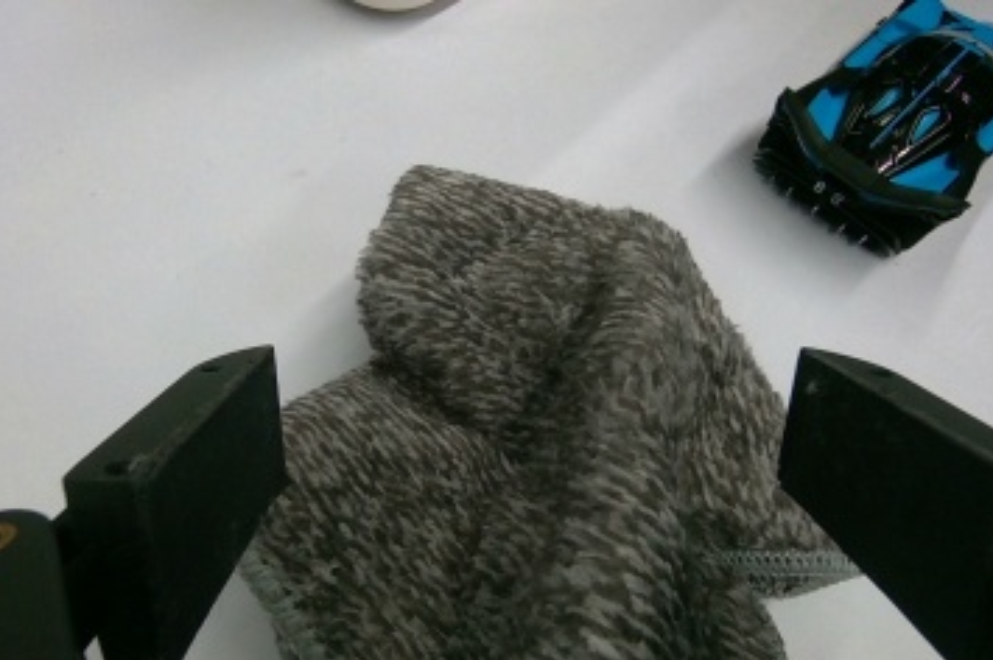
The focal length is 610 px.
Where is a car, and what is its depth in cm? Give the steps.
Location: (913, 118)
Edges: (836, 66), (978, 172)
Span in pixels = √((978 − 836)² + (172 − 66)²) = 177 px
Physical span ≈ 6.1 cm
Distance = focal length × physical span / span in pixels = 610 × 6.1 / 177 = 21.0 cm
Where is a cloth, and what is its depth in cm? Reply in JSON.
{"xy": [544, 348], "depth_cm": 13.9}
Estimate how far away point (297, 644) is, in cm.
11.4
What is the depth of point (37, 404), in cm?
17.6
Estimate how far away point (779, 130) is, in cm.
21.0
